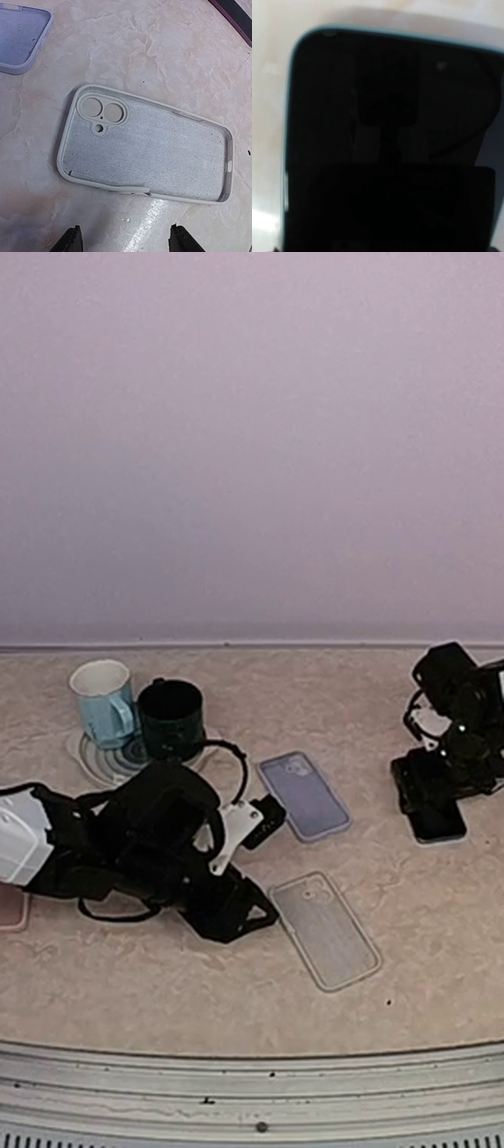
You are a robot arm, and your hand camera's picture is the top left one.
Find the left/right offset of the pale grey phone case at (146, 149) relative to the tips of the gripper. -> 1.7 centimetres to the right, roughly.
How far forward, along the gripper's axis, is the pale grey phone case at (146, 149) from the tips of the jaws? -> Roughly 7.8 centimetres ahead of the tips.
